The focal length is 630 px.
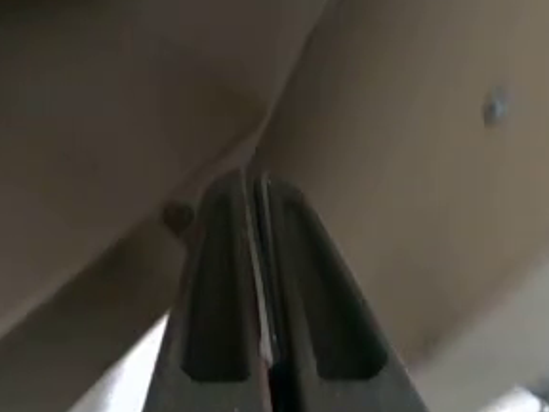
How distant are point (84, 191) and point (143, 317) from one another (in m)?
0.295

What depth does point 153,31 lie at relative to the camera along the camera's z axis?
1.796 ft

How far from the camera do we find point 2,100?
1.428 ft

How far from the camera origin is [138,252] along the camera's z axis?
0.703 meters

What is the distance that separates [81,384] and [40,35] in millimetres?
337

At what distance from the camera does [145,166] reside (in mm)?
448

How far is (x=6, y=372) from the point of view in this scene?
572mm

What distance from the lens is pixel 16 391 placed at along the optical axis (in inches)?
22.28

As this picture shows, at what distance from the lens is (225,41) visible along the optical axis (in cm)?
52.4

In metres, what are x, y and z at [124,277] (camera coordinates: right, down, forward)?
(-0.172, 0.082, 0.692)

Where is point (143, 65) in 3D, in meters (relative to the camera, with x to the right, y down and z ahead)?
(-0.113, -0.119, 0.522)

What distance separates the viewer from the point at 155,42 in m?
0.546

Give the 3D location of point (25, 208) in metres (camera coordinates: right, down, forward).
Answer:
(-0.160, 0.002, 0.383)

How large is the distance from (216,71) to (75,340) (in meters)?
0.312

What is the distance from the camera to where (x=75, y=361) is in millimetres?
612
